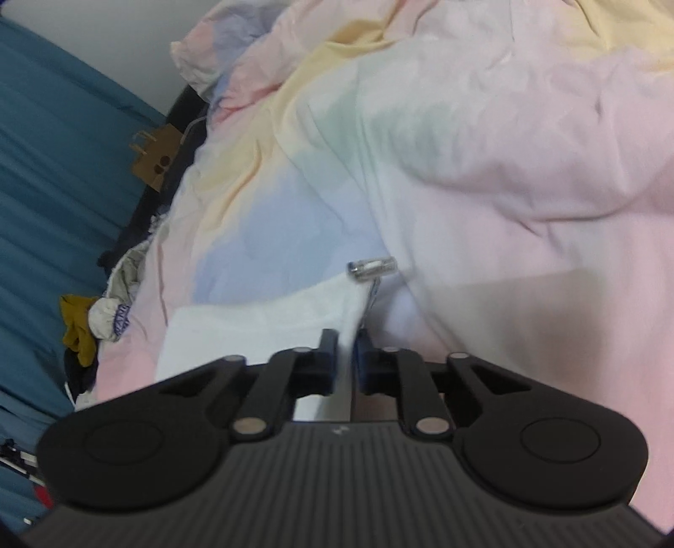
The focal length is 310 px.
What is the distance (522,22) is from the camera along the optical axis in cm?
17.6

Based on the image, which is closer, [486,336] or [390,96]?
[486,336]

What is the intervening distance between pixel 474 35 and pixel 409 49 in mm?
72

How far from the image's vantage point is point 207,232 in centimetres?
35.5

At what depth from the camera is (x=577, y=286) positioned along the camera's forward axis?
0.11m

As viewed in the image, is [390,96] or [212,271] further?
[212,271]

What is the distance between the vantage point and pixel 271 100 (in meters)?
0.43

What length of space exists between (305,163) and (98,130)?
1.70 meters

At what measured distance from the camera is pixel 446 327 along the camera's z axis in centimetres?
15.7

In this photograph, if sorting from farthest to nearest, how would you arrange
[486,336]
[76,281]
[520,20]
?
[76,281]
[520,20]
[486,336]

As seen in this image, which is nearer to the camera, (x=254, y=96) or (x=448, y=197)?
(x=448, y=197)

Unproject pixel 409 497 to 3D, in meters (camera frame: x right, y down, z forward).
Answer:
(0.010, 0.038, 0.039)

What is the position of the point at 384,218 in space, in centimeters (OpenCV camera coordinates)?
(2.7, -3.0, 21.1)

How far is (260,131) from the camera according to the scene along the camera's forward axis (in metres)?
0.37

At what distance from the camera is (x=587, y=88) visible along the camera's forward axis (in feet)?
0.37

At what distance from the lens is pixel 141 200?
1.35 m

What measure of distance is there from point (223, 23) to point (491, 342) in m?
0.83

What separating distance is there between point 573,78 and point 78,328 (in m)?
1.30

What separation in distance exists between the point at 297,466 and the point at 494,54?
0.913 ft

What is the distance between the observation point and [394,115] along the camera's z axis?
209 millimetres

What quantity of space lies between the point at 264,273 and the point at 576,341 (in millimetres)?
247

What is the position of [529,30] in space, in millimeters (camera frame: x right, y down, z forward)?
(153, -192, 170)

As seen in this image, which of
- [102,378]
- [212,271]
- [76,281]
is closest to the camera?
[212,271]
